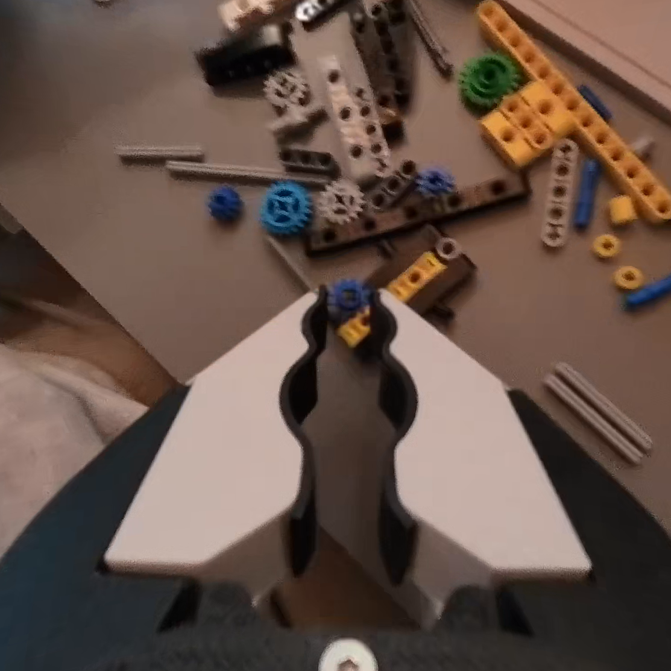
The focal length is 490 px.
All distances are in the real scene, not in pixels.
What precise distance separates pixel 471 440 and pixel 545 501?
0.015 m

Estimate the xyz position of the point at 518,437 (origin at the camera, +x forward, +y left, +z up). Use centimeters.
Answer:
(8.2, -3.2, -1.8)

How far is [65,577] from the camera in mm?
63

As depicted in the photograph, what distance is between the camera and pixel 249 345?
0.107 metres

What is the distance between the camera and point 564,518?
0.225ft

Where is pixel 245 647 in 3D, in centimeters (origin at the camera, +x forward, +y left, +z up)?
(5.2, 0.9, -3.3)

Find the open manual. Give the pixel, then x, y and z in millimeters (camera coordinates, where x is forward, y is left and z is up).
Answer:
(650,20), at (170, -113, 113)

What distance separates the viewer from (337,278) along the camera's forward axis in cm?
19.3

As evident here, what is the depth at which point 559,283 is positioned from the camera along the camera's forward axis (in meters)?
0.175

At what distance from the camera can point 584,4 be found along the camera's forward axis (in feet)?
0.576

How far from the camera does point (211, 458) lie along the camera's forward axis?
0.261 feet

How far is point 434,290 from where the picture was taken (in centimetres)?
17.8

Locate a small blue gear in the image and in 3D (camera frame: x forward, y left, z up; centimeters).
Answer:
[348, 297], at (18.4, -0.5, 1.4)
